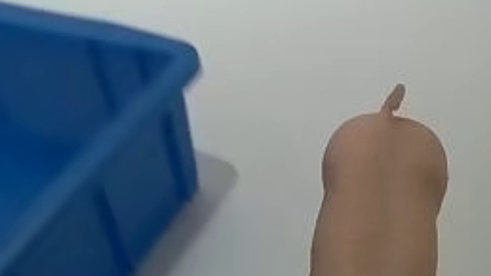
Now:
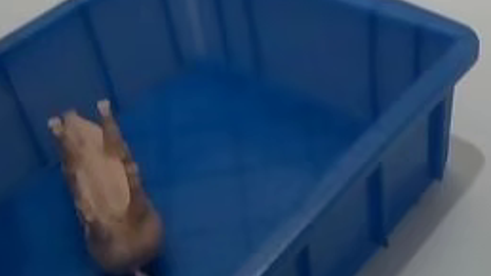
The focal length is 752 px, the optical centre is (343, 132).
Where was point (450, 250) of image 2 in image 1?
[202, 267]
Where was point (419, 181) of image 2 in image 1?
[167, 205]
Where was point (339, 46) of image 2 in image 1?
[70, 81]
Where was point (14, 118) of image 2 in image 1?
out of view
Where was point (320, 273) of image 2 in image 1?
out of view
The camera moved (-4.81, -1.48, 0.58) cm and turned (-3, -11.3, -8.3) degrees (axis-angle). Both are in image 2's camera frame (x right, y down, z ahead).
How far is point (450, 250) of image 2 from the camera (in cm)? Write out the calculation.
Match in image 1: (202, 267)
Lens distortion: small
Corrected for the turn = (202, 267) rotated by (3, 11.3, 8.3) degrees = (337, 214)
Parallax in x = 337 - 450 = -113 px
Pixels from centre = 337 - 343 = -6 px
Depth = (focal length * move right - pixels from centre * move ahead) / parallax = (752 * (-4.81) - (-6) * 0.58) / (-113) = (-3617.12 - (-3.48)) / (-113) = -3613.64 / (-113) = 32.0 cm
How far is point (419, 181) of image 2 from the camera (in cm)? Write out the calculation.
Match in image 1: (167, 205)
Lens distortion: small
Corrected for the turn = (167, 205) rotated by (3, 11.3, 8.3) degrees = (313, 149)
Parallax in x = 313 - 419 = -106 px
Pixels from centre = 313 - 343 = -30 px
Depth = (focal length * move right - pixels from centre * move ahead) / parallax = (752 * (-4.81) - (-30) * 0.58) / (-106) = (-3617.12 - (-17.4)) / (-106) = -3599.72 / (-106) = 34.0 cm
